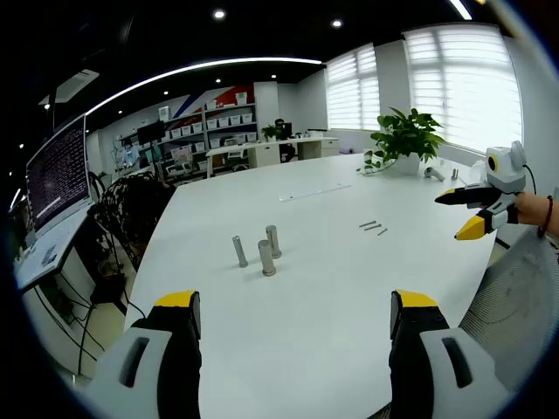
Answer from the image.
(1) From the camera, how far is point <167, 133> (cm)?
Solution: 410.6 centimetres
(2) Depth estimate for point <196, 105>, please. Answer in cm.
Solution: 435.0 centimetres
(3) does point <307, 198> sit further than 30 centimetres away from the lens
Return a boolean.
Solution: true
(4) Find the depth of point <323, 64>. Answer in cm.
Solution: 347.4 centimetres
